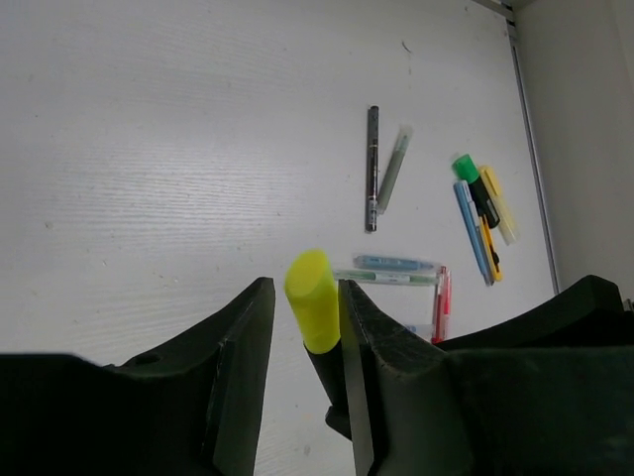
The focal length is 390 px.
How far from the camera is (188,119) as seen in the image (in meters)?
0.315

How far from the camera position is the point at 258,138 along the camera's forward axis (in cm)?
34.9

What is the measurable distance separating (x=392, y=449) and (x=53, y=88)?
12.43 inches

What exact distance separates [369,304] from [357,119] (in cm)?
34.4

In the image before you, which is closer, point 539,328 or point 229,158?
point 539,328

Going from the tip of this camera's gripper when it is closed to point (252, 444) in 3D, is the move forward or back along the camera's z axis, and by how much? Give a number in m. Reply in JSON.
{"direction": "back", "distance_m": 0.043}

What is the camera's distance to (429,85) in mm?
498

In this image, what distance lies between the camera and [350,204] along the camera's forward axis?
1.301 ft

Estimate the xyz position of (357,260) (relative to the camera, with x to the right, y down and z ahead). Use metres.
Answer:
(0.037, 0.017, 0.389)

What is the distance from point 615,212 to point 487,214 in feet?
0.821

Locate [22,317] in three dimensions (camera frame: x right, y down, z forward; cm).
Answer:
(-18.5, 4.6, 23.9)

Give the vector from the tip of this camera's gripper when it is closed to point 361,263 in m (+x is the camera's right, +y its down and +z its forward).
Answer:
(0.047, 0.003, 0.238)

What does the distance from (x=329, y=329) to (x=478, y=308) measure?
400 millimetres

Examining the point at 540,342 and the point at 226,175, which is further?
the point at 226,175

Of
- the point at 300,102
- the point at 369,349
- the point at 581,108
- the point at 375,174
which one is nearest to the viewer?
the point at 369,349

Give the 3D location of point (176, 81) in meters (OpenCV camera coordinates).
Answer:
(-0.117, -0.132, 0.315)

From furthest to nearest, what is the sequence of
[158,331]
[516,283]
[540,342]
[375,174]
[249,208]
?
[516,283] → [375,174] → [249,208] → [158,331] → [540,342]

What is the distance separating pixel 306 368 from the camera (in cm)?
34.3

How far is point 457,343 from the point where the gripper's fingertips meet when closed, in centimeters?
7.8

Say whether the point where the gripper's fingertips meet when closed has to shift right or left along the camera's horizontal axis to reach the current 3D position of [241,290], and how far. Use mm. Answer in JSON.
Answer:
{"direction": "left", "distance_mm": 59}

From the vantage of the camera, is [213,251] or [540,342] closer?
[540,342]

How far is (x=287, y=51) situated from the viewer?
0.380 meters

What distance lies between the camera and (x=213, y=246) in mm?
312

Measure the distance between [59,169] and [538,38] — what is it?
0.766 m

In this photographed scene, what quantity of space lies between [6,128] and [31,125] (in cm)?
1.3

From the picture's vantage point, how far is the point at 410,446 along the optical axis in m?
0.050

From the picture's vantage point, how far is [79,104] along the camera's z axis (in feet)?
0.895
